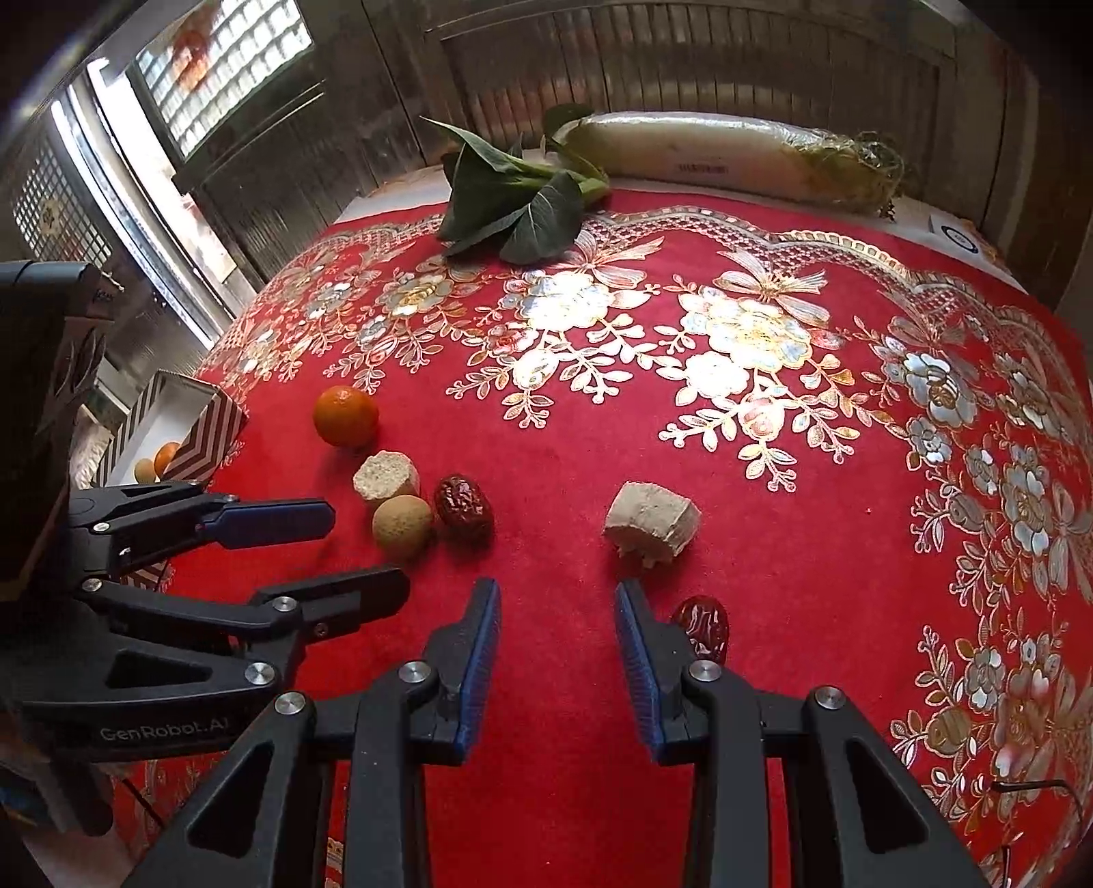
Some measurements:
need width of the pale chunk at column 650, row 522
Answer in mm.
About 28 mm.
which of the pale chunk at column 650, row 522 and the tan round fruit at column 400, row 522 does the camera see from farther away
The tan round fruit.
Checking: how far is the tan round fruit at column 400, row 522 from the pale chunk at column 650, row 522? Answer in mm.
About 91 mm.
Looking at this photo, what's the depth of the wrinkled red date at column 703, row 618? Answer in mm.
About 116 mm.
